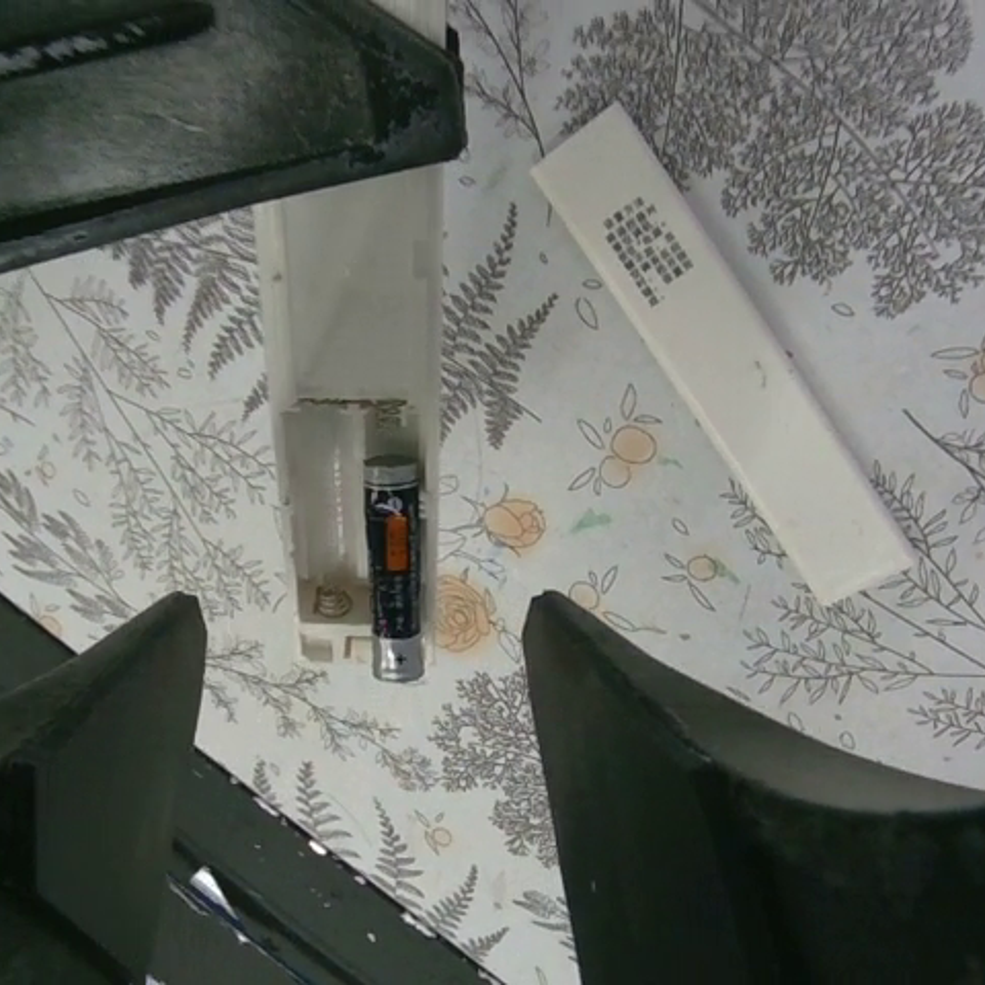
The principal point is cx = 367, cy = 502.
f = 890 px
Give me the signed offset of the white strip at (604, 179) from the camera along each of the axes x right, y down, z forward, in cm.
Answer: (6.4, -8.7, 23.9)
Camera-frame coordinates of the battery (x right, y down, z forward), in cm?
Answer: (0.4, -0.6, 15.6)
